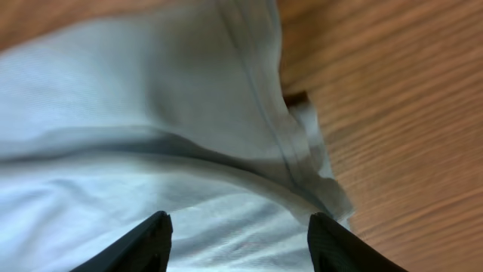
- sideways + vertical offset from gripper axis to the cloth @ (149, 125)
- It's 4.9 centimetres to the left and 2.0 centimetres up in the gripper's frame.
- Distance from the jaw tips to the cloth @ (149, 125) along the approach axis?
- 5.2 centimetres.
